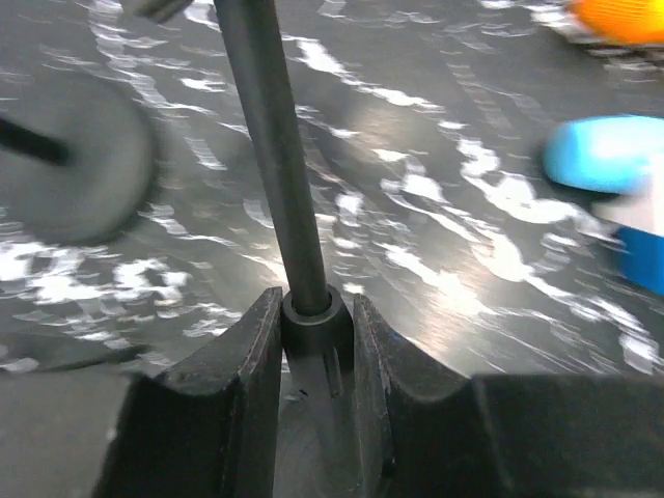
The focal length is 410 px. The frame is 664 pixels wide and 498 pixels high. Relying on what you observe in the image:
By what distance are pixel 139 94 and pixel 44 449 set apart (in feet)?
0.977

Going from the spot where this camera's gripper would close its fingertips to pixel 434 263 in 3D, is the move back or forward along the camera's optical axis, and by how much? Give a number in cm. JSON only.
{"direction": "forward", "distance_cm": 11.1}

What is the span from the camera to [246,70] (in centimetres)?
8.3

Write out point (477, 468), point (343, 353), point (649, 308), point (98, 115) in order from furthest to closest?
1. point (98, 115)
2. point (649, 308)
3. point (343, 353)
4. point (477, 468)

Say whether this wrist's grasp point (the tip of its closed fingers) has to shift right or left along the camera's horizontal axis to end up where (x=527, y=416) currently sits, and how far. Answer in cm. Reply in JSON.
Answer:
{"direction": "right", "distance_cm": 1.8}

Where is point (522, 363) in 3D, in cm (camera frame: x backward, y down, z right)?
(-25.4, 7.0, 12.5)

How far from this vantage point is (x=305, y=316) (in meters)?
0.121

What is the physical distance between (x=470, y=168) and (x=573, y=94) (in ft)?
0.258

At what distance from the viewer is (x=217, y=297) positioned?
272 millimetres

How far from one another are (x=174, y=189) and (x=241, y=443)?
0.248 meters

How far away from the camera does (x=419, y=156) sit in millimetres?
262

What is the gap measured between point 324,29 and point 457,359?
23.3cm

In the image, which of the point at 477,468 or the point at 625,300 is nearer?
the point at 477,468

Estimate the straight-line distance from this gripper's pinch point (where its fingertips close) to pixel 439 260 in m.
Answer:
0.134

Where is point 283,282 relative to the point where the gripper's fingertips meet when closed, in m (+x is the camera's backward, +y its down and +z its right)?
(-0.119, 0.002, -0.025)

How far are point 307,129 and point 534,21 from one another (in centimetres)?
16.0

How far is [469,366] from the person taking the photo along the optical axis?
10.11 inches

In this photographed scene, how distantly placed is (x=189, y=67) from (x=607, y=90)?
27.2 cm

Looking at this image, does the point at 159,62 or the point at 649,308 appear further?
the point at 159,62

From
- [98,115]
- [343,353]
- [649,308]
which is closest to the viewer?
[343,353]

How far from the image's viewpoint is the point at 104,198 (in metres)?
0.268

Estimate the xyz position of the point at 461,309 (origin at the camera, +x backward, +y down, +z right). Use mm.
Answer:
(-258, 36, 87)

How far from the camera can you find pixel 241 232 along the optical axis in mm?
272

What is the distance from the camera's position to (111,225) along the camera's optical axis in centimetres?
27.4

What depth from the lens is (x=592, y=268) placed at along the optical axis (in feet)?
0.823

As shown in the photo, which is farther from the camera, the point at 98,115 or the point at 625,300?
the point at 98,115

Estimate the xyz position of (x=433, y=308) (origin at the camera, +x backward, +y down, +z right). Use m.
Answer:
(-0.260, 0.036, 0.069)
